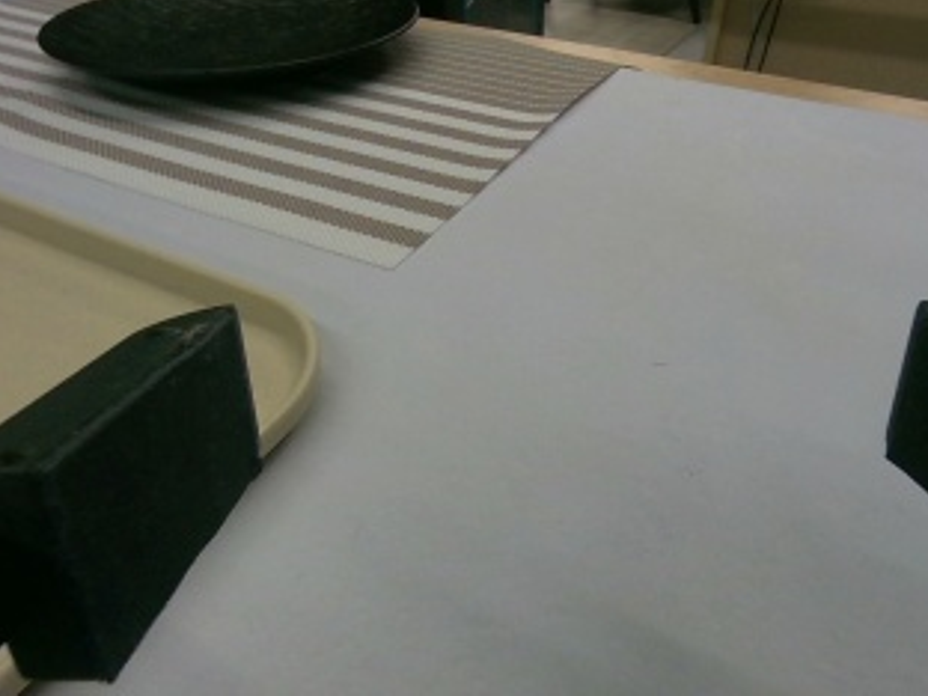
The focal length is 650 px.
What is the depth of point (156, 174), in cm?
27.5
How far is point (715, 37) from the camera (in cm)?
137.4
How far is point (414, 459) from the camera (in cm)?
16.4
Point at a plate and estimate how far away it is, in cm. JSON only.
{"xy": [182, 31], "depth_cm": 39.6}
